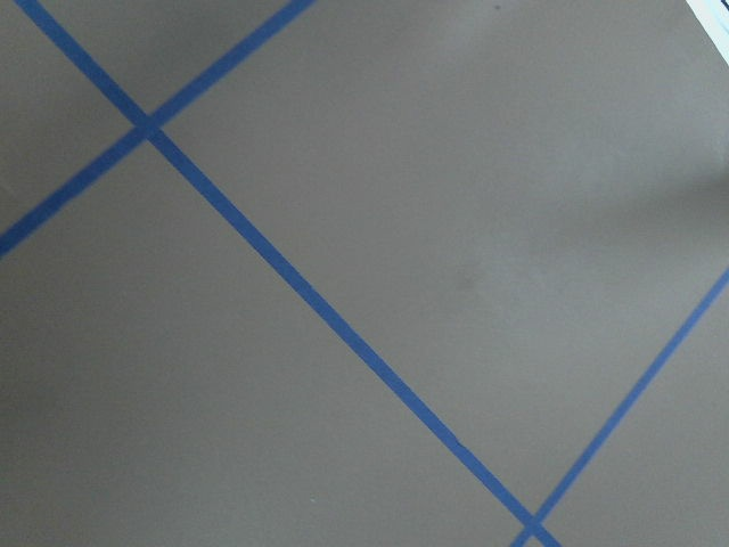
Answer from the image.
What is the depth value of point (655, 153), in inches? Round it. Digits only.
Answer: 18
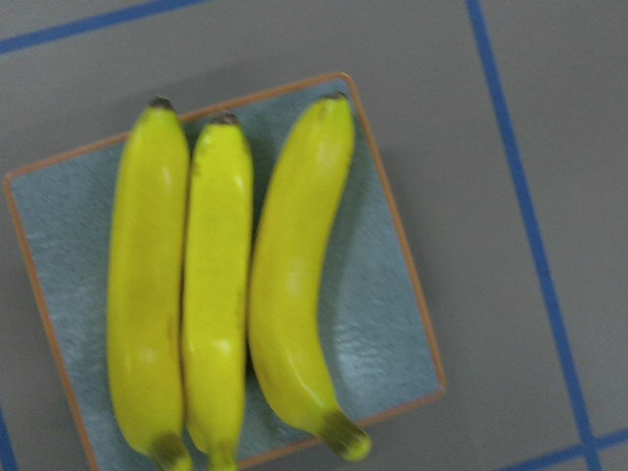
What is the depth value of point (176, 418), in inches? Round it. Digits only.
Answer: 10
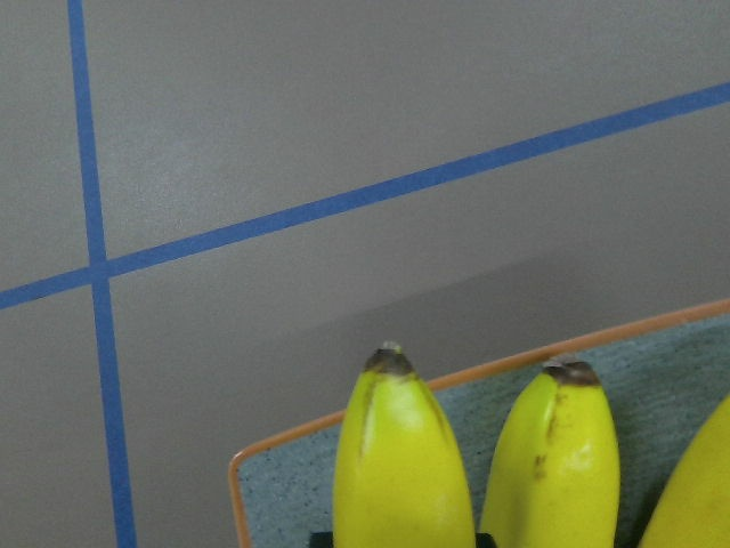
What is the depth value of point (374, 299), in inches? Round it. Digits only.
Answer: 10
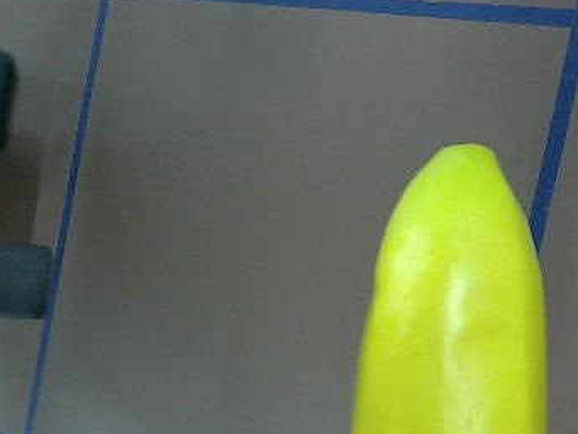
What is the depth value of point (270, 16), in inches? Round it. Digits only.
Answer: 22
